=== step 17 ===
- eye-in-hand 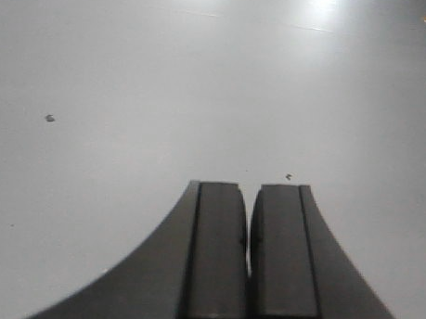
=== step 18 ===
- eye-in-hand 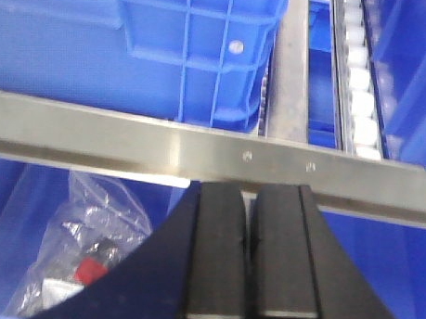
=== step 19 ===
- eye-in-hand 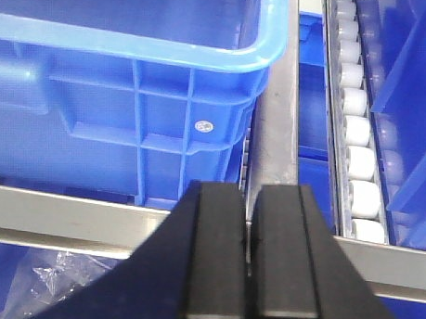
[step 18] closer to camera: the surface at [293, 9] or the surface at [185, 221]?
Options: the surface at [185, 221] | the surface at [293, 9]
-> the surface at [185, 221]
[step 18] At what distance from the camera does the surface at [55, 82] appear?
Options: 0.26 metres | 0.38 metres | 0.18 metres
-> 0.38 metres
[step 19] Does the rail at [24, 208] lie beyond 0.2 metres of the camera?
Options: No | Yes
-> Yes
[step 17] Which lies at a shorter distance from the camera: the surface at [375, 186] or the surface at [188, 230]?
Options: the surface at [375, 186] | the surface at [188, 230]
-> the surface at [188, 230]
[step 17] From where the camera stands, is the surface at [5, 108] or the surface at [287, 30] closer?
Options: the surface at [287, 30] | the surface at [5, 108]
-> the surface at [5, 108]
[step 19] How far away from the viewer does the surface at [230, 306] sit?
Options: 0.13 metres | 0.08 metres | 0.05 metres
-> 0.08 metres
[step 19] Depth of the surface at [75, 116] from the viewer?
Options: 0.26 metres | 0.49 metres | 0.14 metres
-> 0.26 metres
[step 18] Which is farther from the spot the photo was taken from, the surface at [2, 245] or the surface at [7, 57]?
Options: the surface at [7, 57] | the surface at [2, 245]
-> the surface at [2, 245]
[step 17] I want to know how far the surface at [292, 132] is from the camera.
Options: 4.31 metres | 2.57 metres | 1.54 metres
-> 1.54 metres
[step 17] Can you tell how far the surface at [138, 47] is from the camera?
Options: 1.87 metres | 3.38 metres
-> 1.87 metres
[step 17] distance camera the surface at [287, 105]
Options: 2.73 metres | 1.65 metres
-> 1.65 metres
